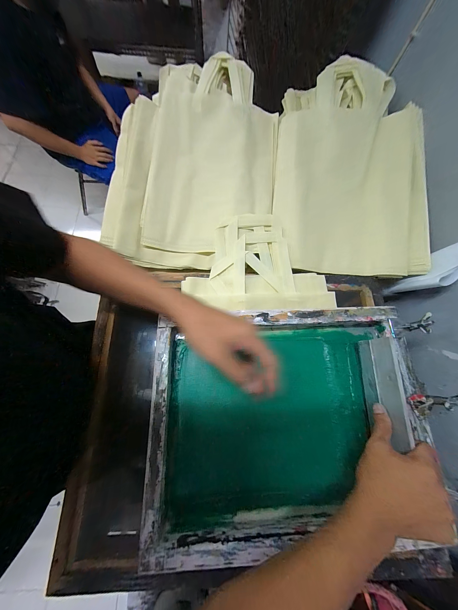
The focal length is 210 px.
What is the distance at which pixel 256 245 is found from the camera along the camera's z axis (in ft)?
1.53

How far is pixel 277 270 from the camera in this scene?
0.45m

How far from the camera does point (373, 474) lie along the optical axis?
0.840 feet

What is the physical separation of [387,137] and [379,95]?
0.11 meters

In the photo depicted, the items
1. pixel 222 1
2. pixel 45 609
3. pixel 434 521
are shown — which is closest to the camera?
pixel 434 521

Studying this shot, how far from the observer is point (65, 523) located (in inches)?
12.70

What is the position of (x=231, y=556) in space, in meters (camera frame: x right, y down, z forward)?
(0.003, 0.340, 0.282)

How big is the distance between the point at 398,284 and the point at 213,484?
562 mm

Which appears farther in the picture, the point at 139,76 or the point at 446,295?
the point at 139,76

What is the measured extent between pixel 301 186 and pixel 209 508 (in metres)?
0.66

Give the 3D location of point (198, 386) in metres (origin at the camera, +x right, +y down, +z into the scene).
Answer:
(-0.054, 0.148, 0.376)

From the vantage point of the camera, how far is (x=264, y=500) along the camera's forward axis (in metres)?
0.33

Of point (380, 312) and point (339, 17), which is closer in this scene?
point (380, 312)

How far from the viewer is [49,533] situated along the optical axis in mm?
1001

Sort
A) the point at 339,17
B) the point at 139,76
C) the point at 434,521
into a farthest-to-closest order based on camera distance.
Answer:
1. the point at 139,76
2. the point at 339,17
3. the point at 434,521

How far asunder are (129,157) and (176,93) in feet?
0.68

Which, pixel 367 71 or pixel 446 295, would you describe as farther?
pixel 367 71

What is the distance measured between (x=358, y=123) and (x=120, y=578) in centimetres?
95.7

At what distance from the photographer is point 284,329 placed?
1.353 feet

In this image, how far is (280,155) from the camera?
0.50 m

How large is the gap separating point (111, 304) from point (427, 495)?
0.54 meters

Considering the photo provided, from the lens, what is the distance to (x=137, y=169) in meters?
0.51

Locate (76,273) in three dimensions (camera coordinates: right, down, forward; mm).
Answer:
(-232, -47, 316)
